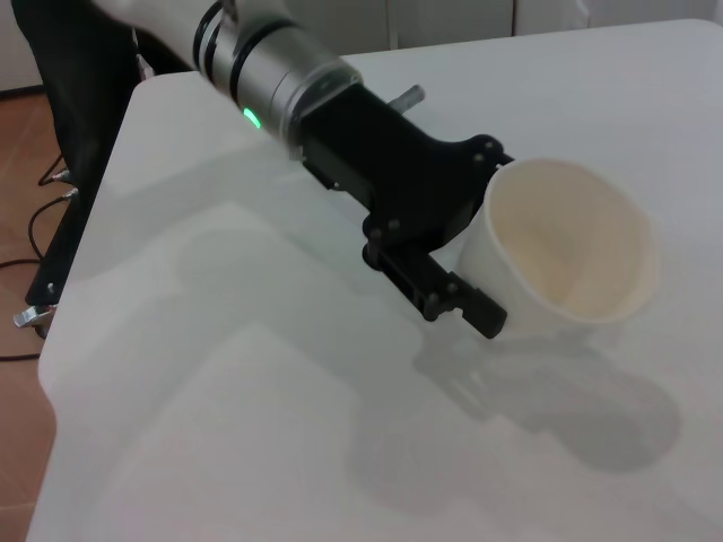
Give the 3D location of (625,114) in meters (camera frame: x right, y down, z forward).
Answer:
(0.231, -0.143, 0.622)

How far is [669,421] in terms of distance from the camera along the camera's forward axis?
0.380m

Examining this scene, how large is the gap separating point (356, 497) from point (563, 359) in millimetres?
152

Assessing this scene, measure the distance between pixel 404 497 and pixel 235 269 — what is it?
0.703 ft

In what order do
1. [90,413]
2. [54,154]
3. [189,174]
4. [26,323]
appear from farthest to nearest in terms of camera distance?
[54,154] → [26,323] → [189,174] → [90,413]

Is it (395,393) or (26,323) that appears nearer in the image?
(395,393)

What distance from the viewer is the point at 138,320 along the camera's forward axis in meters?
0.457

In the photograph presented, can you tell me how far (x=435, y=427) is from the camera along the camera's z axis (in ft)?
1.258

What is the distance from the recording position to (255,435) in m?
0.385

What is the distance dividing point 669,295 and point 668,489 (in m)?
0.146

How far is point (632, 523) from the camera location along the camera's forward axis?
0.338 meters

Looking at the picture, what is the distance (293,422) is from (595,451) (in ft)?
0.544

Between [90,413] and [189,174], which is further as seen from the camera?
[189,174]

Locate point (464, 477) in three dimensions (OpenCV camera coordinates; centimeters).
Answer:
(5.0, 10.7, 36.0)

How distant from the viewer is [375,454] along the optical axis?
37.2 centimetres

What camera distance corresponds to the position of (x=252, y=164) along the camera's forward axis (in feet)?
1.945

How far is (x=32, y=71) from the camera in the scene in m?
2.464
